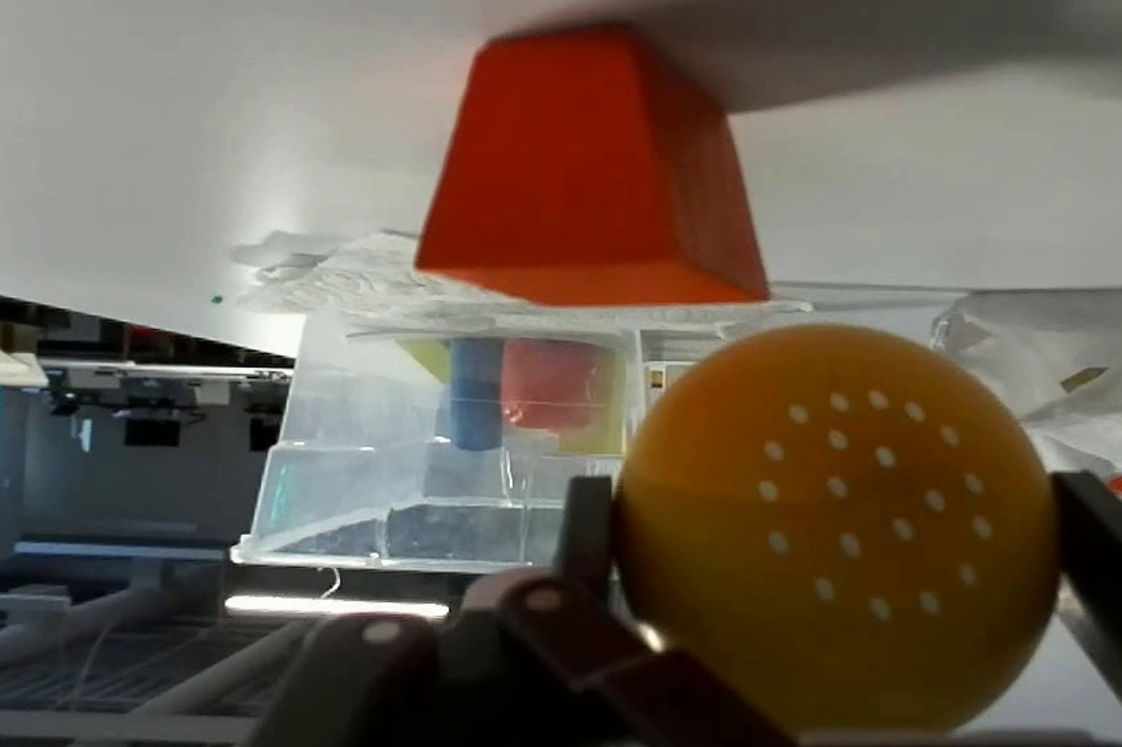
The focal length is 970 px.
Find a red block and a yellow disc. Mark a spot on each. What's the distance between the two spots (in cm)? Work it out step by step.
Red block: pixel (590, 215), depth ~ 12.5 cm
Yellow disc: pixel (838, 556), depth ~ 13.2 cm
Offset in the image plane ~ 5.6 cm
Depth offset = 13.2 - 12.5 = 0.7 cm
Straight-line distance = sqrt(offset in the image plane**2 + depth offset**2) = sqrt(5.6**2 + 0.7**2) = 5.6 cm
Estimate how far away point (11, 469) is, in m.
6.276
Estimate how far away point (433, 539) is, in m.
0.436
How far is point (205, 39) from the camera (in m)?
0.135
